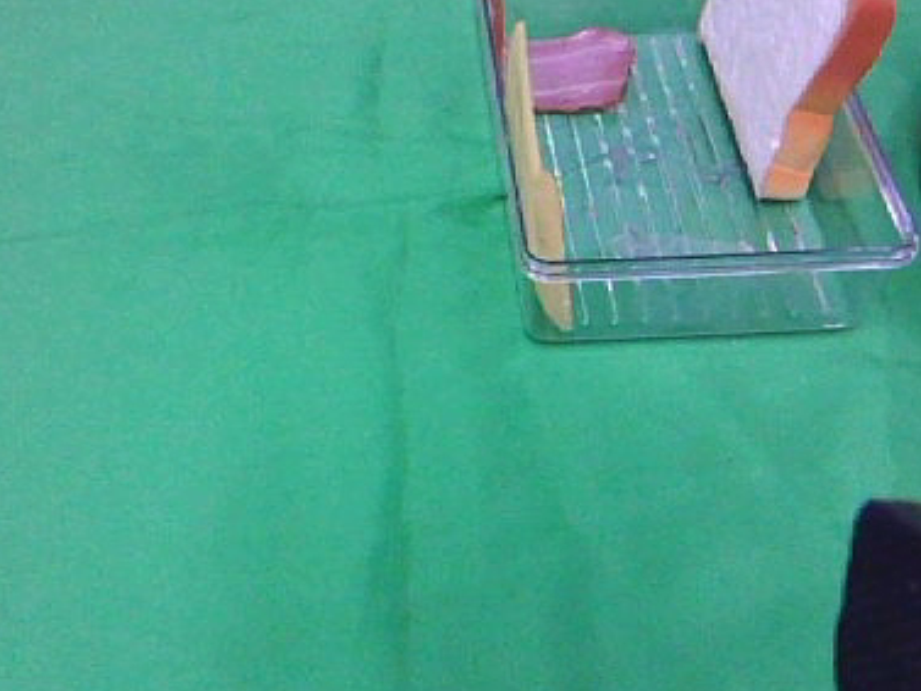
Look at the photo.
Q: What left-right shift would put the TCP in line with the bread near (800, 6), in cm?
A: 16.7 cm right
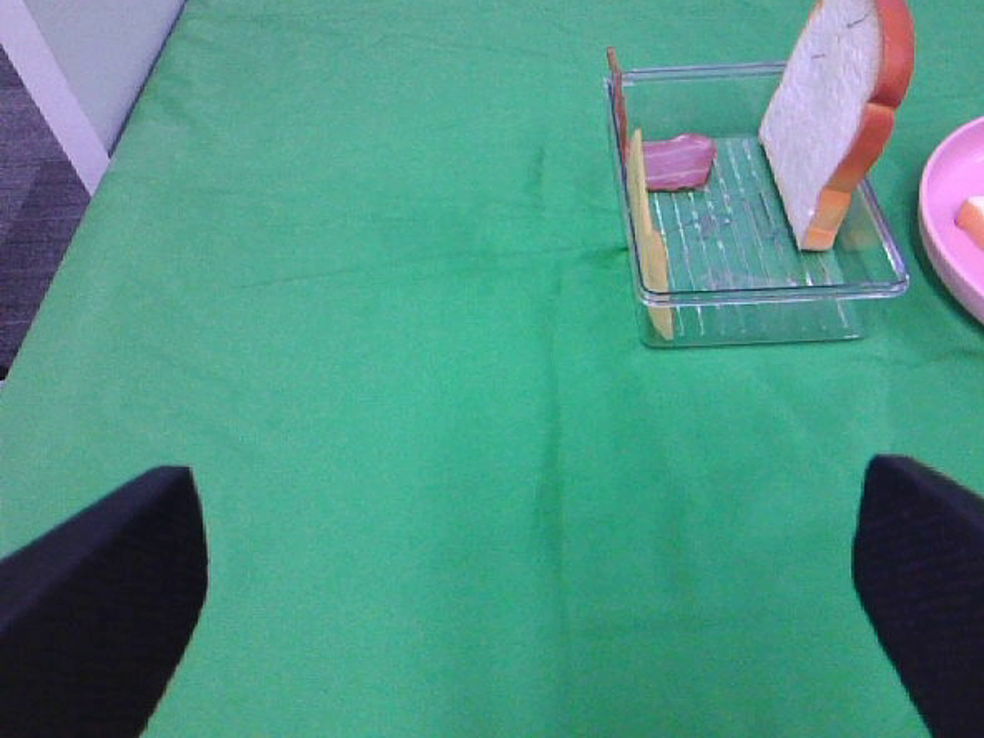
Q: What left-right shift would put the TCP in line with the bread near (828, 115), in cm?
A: 16.7 cm right
